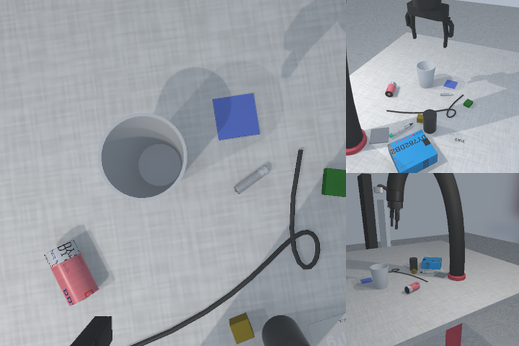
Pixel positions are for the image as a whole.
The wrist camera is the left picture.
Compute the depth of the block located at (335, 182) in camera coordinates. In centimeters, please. 36.0 centimeters
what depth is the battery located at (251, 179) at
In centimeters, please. 37.4 centimeters
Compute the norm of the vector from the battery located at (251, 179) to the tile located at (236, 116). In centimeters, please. 7.6 centimeters
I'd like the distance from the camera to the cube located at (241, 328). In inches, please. 14.0 inches
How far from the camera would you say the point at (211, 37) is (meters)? 0.399 meters
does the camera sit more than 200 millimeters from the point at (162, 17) yes
